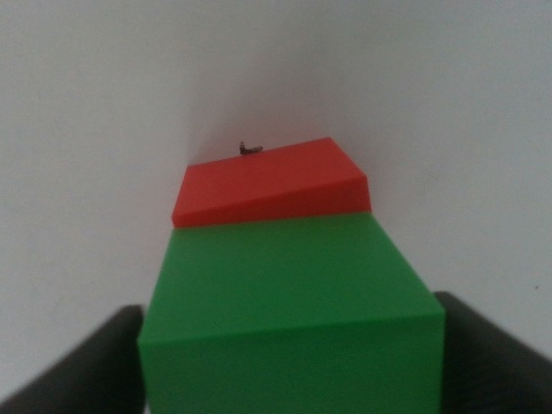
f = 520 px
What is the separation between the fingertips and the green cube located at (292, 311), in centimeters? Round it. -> Something like 3 centimeters.
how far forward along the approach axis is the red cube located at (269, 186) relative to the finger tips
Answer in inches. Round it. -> 1 inch from the fingertips.
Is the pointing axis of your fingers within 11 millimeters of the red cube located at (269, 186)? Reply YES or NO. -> NO
